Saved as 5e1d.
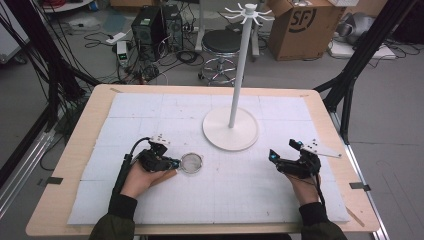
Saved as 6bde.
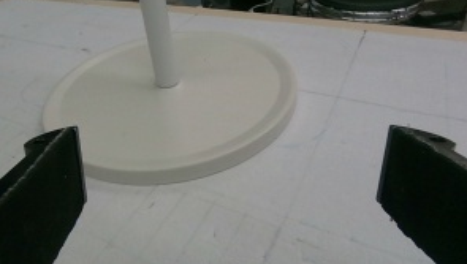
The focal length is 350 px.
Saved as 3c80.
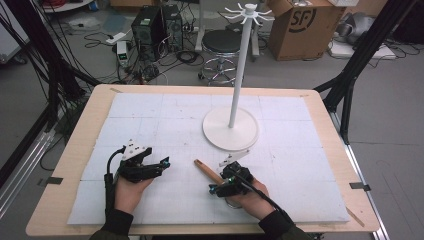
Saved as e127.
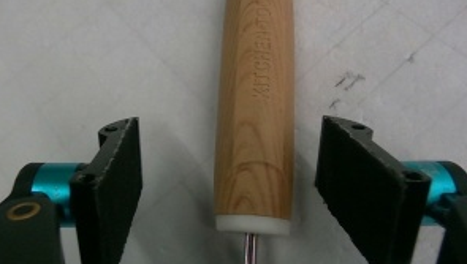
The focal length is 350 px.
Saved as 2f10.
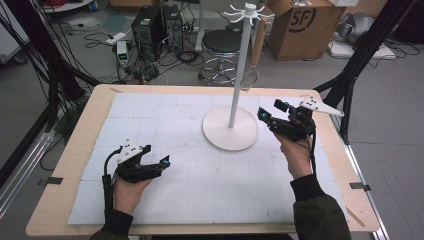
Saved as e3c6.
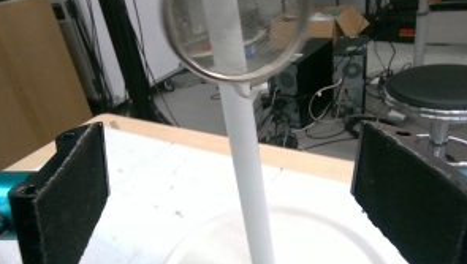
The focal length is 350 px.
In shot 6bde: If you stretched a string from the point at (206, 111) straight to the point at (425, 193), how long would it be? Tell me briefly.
Close to 0.177 meters.
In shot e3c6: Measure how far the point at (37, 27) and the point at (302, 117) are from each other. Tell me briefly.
Just about 1.525 meters.
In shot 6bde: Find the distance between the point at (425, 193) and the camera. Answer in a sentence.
That's 0.087 meters.
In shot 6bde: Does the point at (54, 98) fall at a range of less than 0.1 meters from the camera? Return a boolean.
False
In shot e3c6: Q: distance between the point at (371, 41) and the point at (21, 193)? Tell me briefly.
Just about 2.904 meters.
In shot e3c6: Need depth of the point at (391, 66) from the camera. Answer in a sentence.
It's 2.183 meters away.
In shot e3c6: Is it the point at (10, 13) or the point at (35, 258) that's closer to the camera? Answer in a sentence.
The point at (35, 258) is closer to the camera.
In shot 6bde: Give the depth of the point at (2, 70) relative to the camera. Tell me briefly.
Somewhere near 0.350 meters.
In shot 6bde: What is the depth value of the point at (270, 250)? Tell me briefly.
Maybe 0.174 meters.
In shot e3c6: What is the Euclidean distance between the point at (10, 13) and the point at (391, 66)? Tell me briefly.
~2.188 meters
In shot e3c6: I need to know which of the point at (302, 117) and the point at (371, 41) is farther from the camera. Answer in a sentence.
It would be the point at (371, 41).
